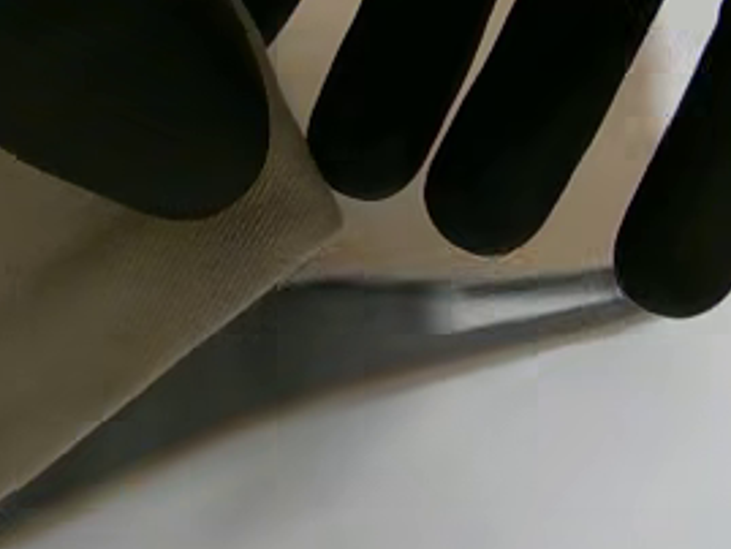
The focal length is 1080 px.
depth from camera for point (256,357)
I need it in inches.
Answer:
About 9.4 in.
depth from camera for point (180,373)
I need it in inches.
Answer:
About 9.0 in.
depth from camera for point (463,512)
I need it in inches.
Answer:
About 10.3 in.
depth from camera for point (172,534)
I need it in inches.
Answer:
About 8.4 in.
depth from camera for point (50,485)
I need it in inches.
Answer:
About 7.9 in.
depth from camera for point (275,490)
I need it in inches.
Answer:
About 9.1 in.
